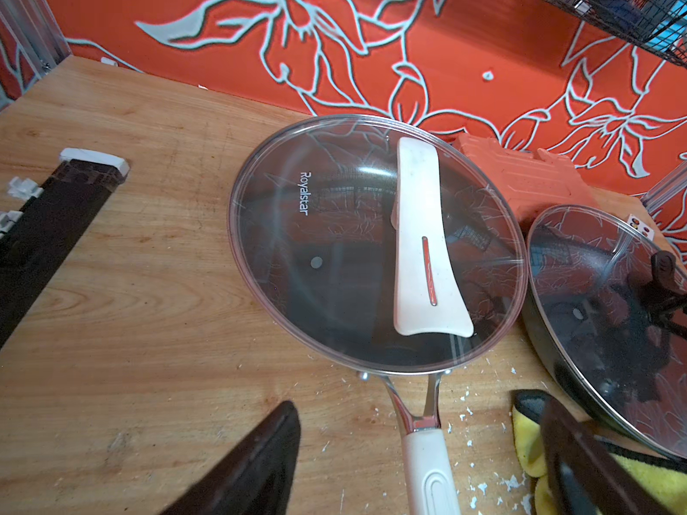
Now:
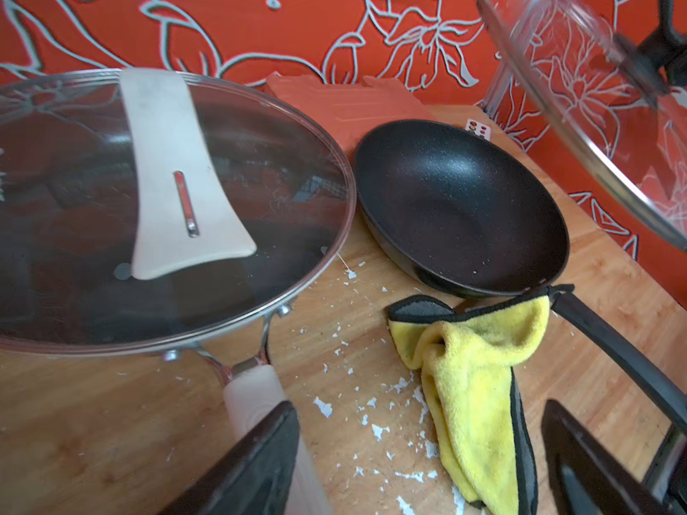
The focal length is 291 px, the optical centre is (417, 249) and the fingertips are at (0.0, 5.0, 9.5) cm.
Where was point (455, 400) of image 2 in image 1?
out of view
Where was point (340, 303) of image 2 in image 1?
[472, 367]
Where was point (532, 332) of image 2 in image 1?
out of view
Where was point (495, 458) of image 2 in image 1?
out of view
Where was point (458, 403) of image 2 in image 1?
out of view
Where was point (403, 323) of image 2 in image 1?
[529, 420]
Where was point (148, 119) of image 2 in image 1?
[412, 185]
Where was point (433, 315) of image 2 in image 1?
[560, 424]
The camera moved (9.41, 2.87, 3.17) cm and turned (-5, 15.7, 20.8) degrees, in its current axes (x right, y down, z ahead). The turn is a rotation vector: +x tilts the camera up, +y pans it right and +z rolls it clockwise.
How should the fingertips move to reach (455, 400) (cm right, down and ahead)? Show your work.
Same point in image 1: out of view, so can't triangulate
Depth ≈ 22.9 cm
Right of the camera ≈ 3.0 cm
Down from the camera ≈ 11.1 cm
Offset = (right, down, depth) − fingertips = (3.0, 11.1, 22.9) − (0.0, 5.0, 9.5) = (3.0, 6.1, 13.4) cm
If I closed now, would that point be between the fingertips? no
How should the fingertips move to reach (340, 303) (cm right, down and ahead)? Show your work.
Same point in image 1: (472, 367)
Lens distortion: small
Corrected for the turn = (472, 367) rotated by (5, -15.7, -20.8) degrees = (424, 324)
Disparity in x = 424 − 340 = 84 px
Pixels from centre = 424 − 417 = 7 px
Depth = (focal length × move right − pixels from centre × move ahead) / disparity = (291 × 9.41 − 7 × 3.17) / 84 = (2738.31 − 22.19) / 84 = 2716.12 / 84 = 32.3 cm
Right of the camera ≈ -8.6 cm
Down from the camera ≈ 5.6 cm
Offset = (right, down, depth) − fingertips = (-8.6, 5.6, 32.3) − (0.0, 5.0, 9.5) = (-8.6, 0.6, 22.8) cm
If I closed now, would that point be between the fingertips? no
